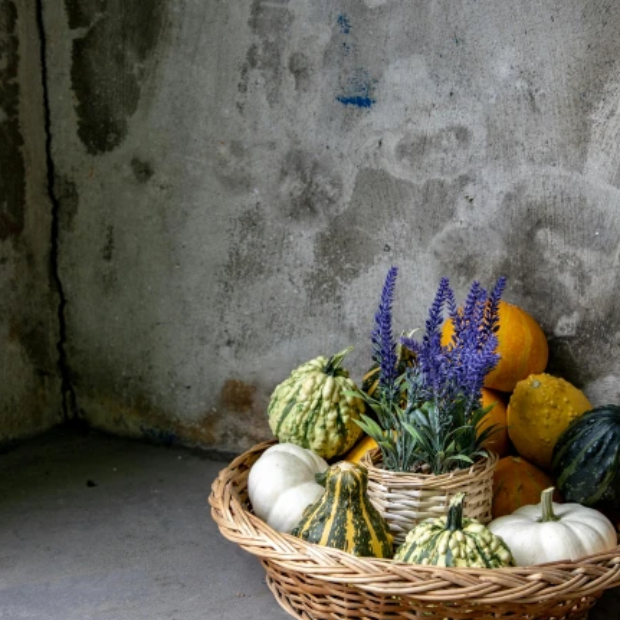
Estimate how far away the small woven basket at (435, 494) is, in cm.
227.7
